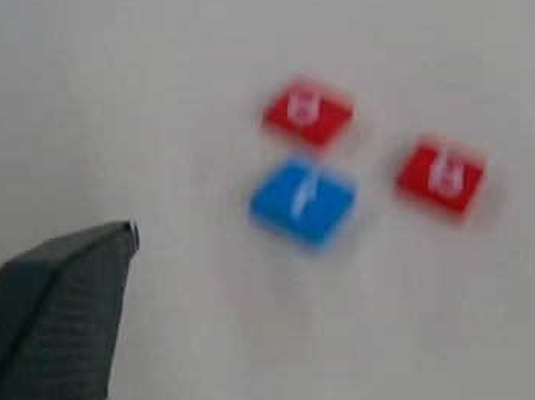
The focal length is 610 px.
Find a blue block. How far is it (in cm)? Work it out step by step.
Location: (304, 202)
Opposite edges: (266, 180), (341, 221)
Apparent size = √((341 − 266)² + (221 − 180)²) = 85 px
Actual size ≈ 3.6 cm
Depth = focal length × actual size / apparent size = 610 × 3.6 / 85 = 25.8 cm
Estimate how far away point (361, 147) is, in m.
0.268
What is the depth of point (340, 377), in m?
0.193
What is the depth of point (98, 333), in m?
0.087
